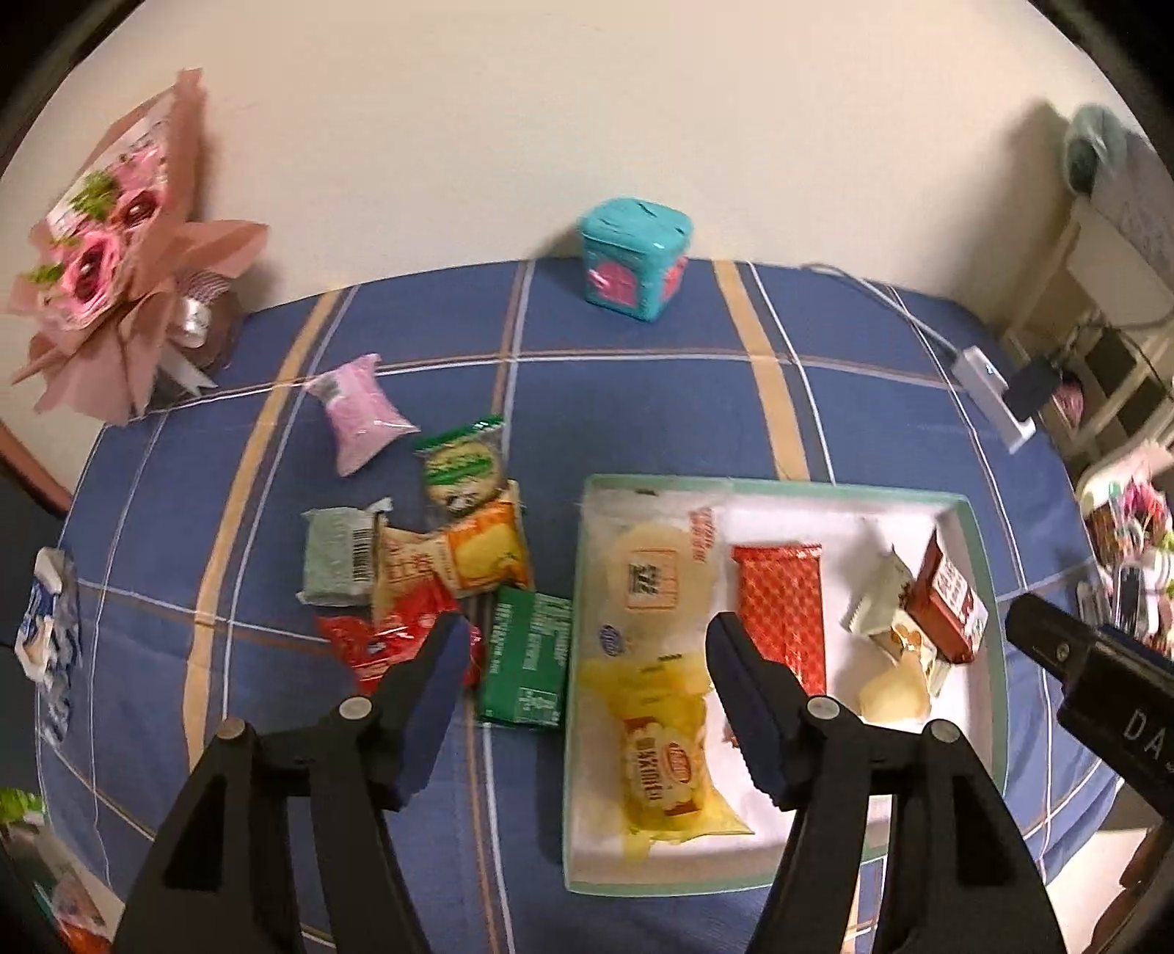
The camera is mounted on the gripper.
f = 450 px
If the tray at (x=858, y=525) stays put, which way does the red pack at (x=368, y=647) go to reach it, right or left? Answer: right
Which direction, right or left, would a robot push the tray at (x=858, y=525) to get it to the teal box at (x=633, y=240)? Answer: left
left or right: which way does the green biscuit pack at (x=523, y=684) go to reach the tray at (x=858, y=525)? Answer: right
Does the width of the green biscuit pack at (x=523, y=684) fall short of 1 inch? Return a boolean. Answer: false
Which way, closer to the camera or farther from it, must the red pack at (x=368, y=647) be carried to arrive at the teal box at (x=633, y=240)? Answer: farther
